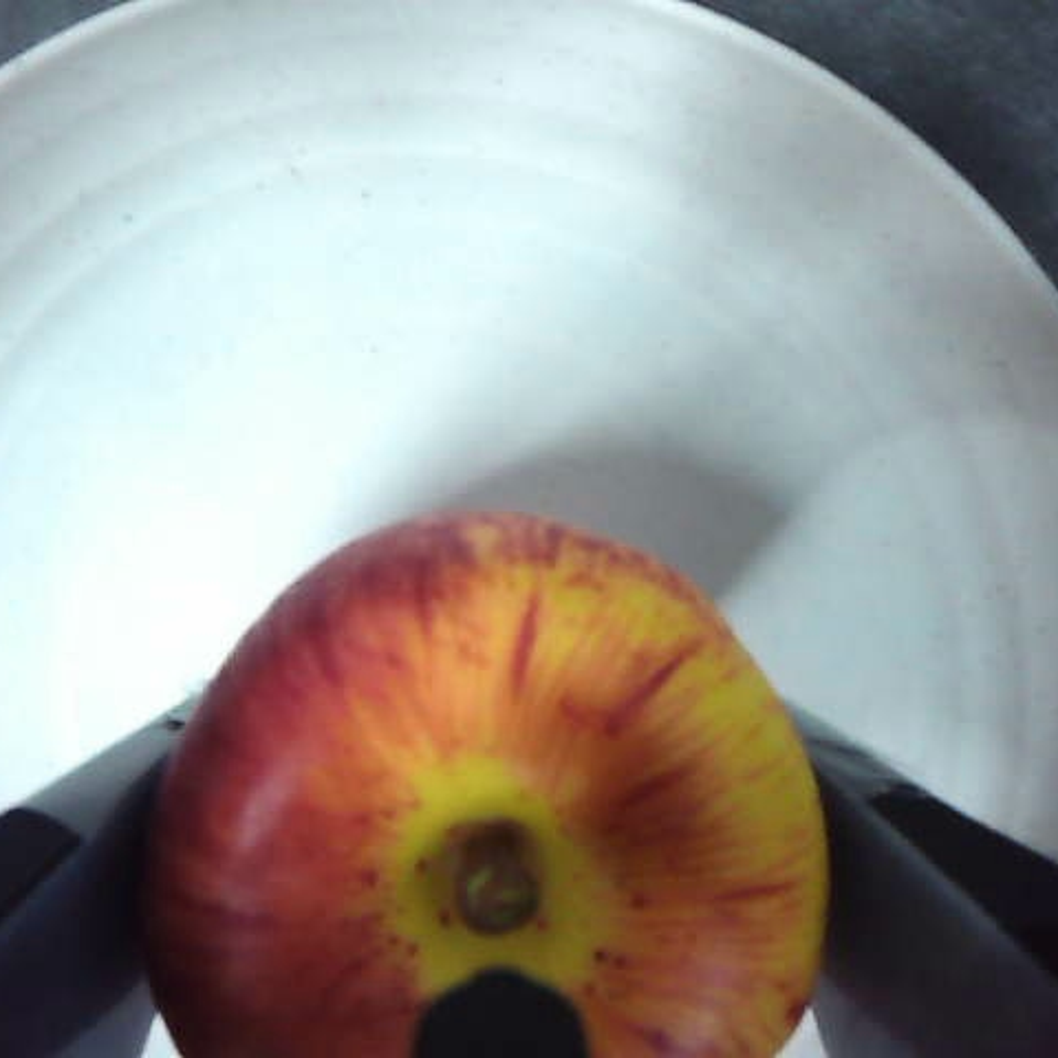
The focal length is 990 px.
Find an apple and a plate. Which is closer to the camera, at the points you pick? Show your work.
Apple: at (494, 748), depth ~ 8.3 cm
Plate: at (239, 285), depth ~ 14.1 cm
Compare the depths: 8.3 < 14.1
Closer to the camera: apple
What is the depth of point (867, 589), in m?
0.142
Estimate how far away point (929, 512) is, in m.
0.134
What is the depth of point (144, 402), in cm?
14.4
